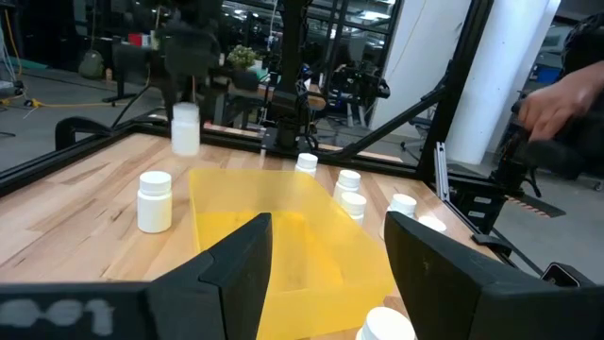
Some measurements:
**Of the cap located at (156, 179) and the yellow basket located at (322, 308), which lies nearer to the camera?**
yellow basket

